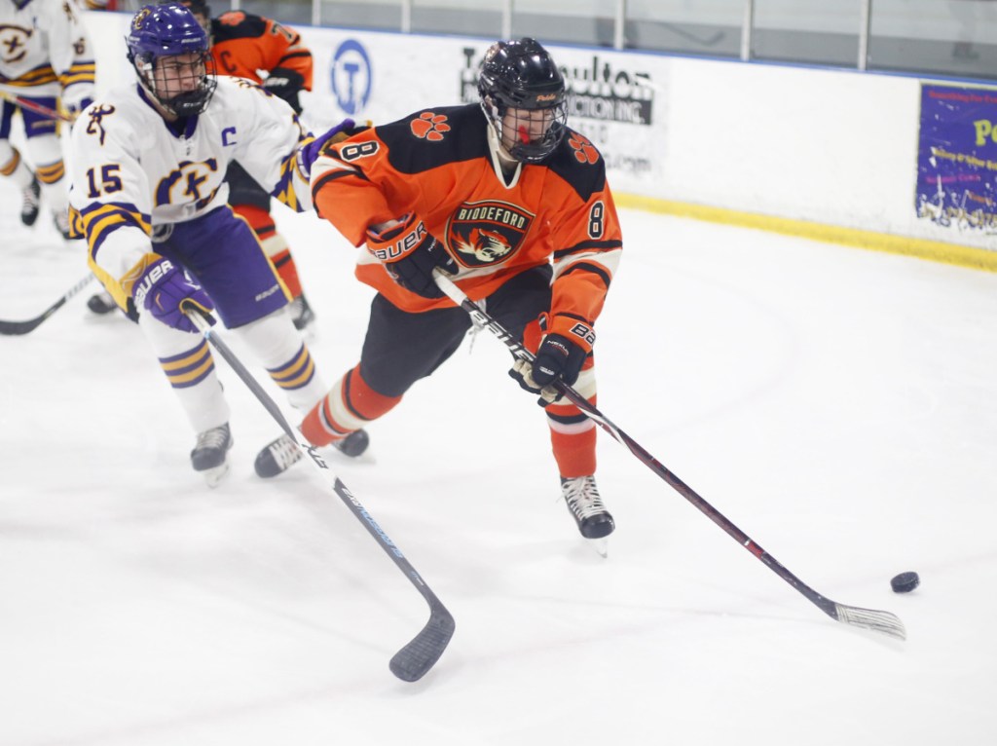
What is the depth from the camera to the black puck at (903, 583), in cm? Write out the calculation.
Opposite edges: (890, 581), (920, 581)
Actual span parallel to the image plane ~ 6.2 cm
Span in the image = 920 - 890 = 30 px
Focal length ~ 2330 px
Distance = focal length * actual span / span in the image = 2330 * 6.2 / 30 = 481.5 cm
